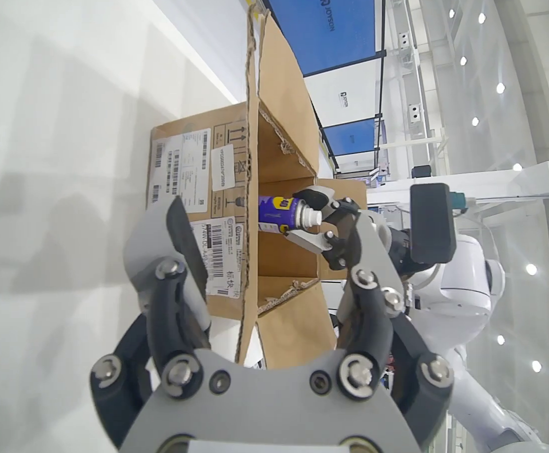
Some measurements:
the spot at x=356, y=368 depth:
2.4 in
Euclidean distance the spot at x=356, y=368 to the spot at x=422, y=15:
304.4 in
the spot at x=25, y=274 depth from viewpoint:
7.5 in
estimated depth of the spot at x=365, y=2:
78.1 in
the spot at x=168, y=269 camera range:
3.4 in
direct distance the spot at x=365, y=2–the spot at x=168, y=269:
115.6 in
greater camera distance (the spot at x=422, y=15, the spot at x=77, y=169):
the spot at x=422, y=15
